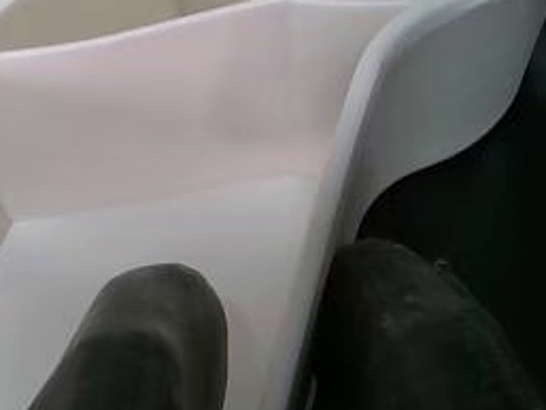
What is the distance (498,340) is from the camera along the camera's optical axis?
7.6 cm

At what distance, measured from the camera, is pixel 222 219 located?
0.14m

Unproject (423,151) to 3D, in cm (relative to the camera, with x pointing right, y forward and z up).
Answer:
(2.4, 13.9, 0.8)

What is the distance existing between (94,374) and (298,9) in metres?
0.07

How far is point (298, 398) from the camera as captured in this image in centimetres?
8.7

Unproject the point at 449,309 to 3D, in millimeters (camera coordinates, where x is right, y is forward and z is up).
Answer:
(16, 78, -9)

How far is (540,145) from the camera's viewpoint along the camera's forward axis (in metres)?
0.15

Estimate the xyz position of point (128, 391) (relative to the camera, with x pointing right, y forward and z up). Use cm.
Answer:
(-1.1, 6.5, -1.5)

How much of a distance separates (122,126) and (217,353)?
2.23 inches

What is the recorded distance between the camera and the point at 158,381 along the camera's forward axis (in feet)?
0.22

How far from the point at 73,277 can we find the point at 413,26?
0.07 metres

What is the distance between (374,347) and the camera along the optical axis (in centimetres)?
7.6

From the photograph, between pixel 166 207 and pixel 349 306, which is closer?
pixel 349 306

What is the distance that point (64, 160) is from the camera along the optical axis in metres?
0.14

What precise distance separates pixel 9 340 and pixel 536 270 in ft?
0.27

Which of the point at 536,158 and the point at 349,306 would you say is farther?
the point at 536,158

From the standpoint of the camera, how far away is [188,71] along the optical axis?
123 millimetres

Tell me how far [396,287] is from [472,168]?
0.227 feet

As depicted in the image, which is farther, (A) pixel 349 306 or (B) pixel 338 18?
(B) pixel 338 18

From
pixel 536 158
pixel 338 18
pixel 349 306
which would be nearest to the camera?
pixel 349 306

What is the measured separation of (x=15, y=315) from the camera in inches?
5.27

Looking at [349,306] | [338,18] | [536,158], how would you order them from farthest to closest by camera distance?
[536,158] > [338,18] > [349,306]
